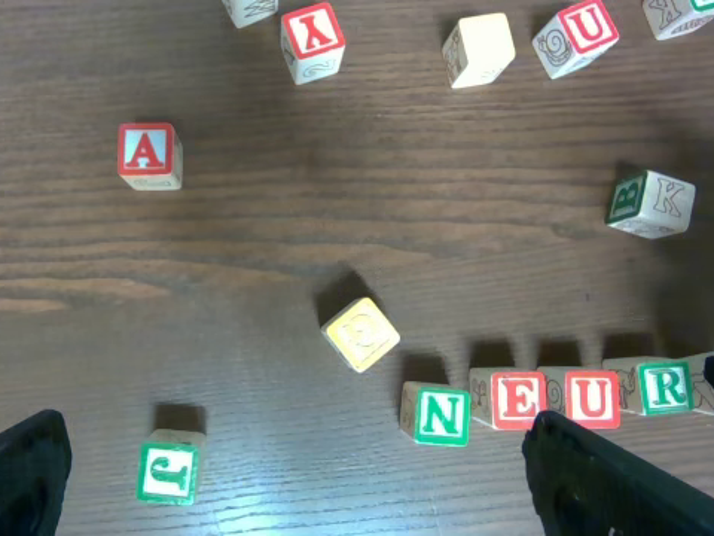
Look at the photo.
side offset the yellow-faced cube located at (x=360, y=334) (cm) = 3.6 to the right
TCP to the yellow-faced cube located at (x=360, y=334) along tool axis (cm) = 14.8
the green-lettered cube located at (x=433, y=408) distance to camera (cm) = 25.8
